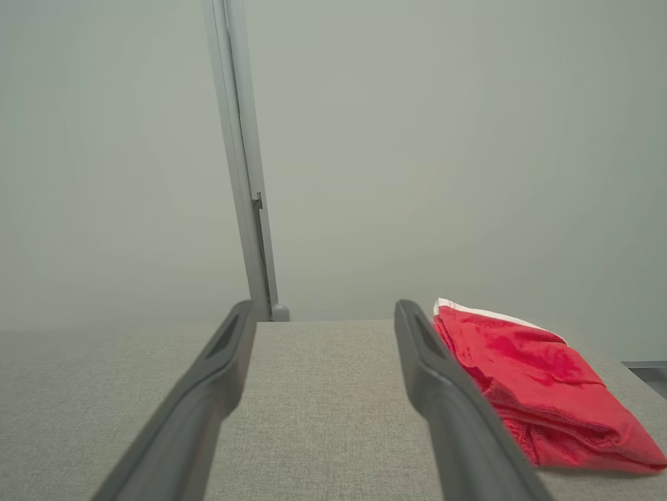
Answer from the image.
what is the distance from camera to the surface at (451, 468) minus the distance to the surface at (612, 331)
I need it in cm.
-70.7
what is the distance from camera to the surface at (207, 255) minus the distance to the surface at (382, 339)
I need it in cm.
34.5
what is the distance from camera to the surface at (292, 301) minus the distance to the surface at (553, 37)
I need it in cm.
18.7
